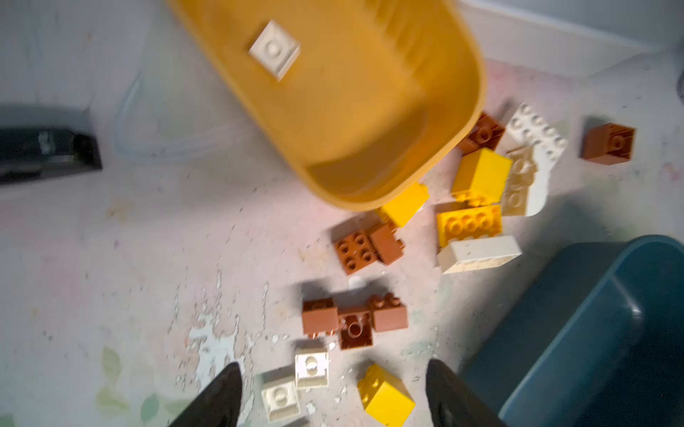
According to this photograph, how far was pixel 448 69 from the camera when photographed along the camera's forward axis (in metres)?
0.204

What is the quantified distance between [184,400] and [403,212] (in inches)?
10.45

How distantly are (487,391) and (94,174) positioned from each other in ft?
1.308

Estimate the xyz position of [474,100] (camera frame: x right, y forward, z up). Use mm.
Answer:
(109, 185, 94)

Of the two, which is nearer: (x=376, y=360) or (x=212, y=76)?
(x=212, y=76)

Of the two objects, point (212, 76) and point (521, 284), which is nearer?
point (212, 76)

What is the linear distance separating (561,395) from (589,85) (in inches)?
12.78

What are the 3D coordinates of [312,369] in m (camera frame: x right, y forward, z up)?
(-0.020, 0.236, -0.128)

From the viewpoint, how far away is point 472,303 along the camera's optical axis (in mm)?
260

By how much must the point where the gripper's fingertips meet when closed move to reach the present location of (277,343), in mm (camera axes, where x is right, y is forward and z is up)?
(-55, 144, -54)

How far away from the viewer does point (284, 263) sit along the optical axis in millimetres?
236

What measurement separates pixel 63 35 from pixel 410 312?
0.395 meters

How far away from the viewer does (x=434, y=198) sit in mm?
251

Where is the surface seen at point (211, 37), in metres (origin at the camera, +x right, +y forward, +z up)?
(-0.109, 0.215, 0.162)

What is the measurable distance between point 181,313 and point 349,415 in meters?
0.194

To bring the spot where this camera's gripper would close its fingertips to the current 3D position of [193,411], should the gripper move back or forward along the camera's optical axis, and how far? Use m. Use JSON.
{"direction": "back", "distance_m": 0.025}

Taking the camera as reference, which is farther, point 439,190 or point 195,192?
point 439,190

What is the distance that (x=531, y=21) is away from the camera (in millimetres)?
188

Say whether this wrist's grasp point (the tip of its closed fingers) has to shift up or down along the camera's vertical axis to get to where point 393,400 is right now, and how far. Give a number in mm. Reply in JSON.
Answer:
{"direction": "down", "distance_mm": 97}

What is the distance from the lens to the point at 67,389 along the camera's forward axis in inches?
8.61

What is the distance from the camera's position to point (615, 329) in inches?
10.77

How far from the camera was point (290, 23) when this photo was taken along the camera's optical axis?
225 millimetres

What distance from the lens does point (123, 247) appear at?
0.719 feet

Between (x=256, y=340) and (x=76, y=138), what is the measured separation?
22.1cm

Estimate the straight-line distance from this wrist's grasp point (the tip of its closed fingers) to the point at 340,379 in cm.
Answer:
17.9
